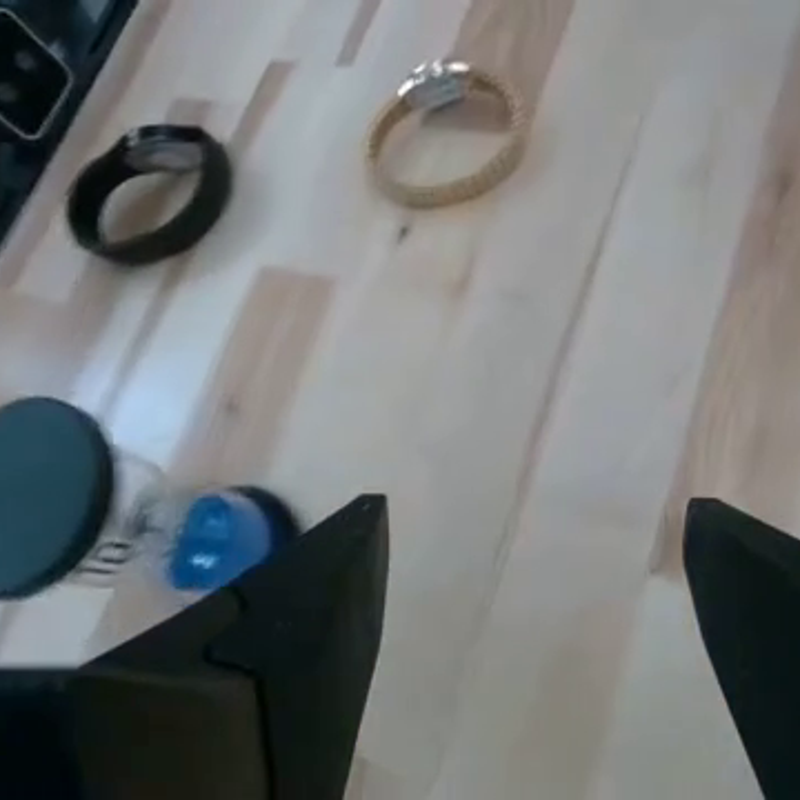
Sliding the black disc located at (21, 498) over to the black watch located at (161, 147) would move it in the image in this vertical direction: up.
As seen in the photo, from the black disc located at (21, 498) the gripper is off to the right.
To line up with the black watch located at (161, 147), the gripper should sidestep left.
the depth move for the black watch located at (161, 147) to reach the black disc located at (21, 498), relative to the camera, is closer
